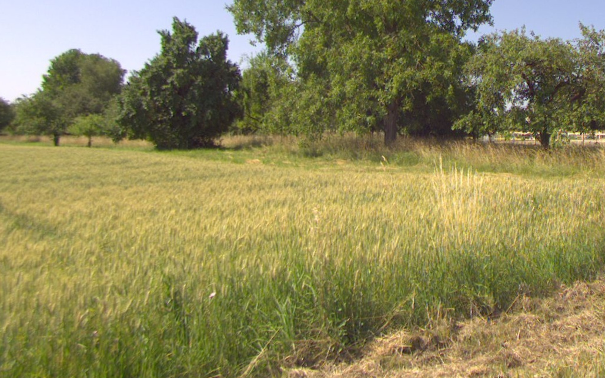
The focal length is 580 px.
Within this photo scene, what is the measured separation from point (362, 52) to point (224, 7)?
9556 mm

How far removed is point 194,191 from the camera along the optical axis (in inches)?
410

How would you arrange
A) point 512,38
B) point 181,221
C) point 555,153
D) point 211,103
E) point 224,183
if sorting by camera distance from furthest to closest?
point 211,103, point 512,38, point 555,153, point 224,183, point 181,221

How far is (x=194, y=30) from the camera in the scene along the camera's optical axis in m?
36.2

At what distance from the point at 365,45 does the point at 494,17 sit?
8739 mm

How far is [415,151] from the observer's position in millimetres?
26263

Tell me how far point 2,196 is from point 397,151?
60.4 feet

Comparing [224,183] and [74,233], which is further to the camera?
[224,183]

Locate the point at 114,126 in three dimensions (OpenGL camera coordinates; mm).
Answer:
(-11053, 3672, -36859)

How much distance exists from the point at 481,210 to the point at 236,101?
33545 millimetres

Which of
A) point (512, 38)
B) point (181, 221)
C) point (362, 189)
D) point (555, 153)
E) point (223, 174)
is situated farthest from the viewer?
point (512, 38)

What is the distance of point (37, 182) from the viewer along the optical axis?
13196 mm

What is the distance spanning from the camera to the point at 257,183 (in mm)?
10937

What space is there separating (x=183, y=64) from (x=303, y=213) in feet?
102

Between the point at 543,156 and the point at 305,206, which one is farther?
the point at 543,156

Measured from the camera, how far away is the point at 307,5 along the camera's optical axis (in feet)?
98.8

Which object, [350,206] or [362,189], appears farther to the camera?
[362,189]

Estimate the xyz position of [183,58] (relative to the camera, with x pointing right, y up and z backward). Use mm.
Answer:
(-6804, 7339, -34843)

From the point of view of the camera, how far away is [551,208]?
22.4 feet

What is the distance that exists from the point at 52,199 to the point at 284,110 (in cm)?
2117

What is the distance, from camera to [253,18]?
1404 inches

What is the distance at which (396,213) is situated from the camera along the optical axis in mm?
7012

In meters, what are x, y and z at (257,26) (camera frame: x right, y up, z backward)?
(-2.71, 9.46, -35.29)
